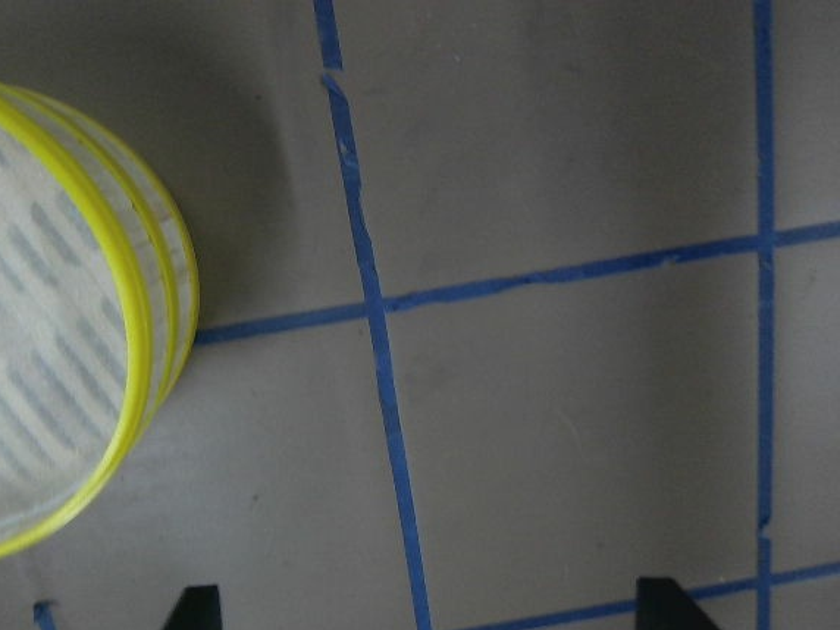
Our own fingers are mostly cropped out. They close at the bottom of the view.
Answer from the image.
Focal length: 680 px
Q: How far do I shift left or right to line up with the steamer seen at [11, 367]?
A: 18.1 cm left
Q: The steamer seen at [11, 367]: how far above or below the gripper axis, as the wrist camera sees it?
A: 3.7 cm up
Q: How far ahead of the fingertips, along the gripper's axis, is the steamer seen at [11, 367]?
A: Roughly 16.0 cm
